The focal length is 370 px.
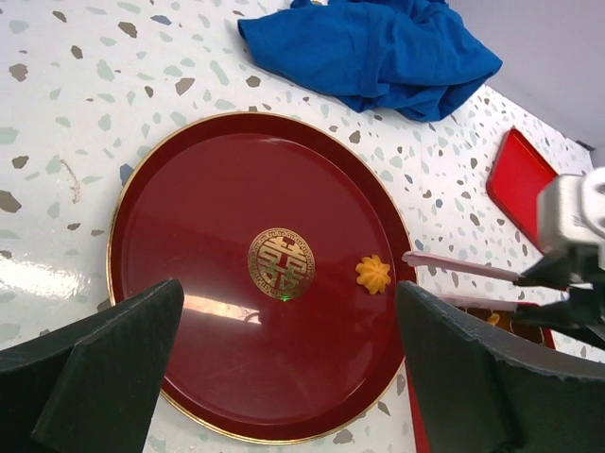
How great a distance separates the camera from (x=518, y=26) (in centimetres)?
60.2

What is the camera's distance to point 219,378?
0.969ft

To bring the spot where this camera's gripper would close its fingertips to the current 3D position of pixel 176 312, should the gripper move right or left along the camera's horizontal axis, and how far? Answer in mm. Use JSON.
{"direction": "left", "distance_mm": 42}

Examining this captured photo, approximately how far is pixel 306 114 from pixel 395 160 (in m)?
0.135

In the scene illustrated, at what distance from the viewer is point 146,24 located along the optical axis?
369mm

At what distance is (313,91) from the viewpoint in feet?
1.488

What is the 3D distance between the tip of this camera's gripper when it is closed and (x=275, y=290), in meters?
0.199

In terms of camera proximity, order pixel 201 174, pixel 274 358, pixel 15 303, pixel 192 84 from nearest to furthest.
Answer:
pixel 15 303 → pixel 274 358 → pixel 201 174 → pixel 192 84

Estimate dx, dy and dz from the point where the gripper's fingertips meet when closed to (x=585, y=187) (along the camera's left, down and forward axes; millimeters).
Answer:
(-155, -47, 45)

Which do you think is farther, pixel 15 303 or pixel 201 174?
pixel 201 174

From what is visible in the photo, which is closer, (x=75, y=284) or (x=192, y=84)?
(x=75, y=284)

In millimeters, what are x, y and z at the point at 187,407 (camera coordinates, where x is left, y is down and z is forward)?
(87, 128, 262)

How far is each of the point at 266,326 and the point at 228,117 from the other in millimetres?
199

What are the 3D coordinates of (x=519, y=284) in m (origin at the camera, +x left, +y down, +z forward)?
(-0.189, 0.050, 0.328)

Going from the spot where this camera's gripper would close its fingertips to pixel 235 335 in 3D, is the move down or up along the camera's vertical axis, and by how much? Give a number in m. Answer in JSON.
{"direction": "down", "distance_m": 0.066}

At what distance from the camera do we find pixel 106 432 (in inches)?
3.56

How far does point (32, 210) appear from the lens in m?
0.272

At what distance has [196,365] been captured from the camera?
11.43 inches

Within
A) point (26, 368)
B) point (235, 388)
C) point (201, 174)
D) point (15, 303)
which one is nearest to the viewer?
point (26, 368)

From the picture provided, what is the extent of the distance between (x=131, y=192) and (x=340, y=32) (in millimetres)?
319

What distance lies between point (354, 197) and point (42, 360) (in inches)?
14.75

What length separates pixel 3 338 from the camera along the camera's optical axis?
0.791 ft

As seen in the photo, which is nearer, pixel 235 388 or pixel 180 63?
pixel 235 388

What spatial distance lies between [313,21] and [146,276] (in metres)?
0.350

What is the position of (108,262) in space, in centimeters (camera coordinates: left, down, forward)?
(14.4, 2.4, 26.2)

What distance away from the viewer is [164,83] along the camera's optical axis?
35.8 cm

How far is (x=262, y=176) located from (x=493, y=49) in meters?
0.532
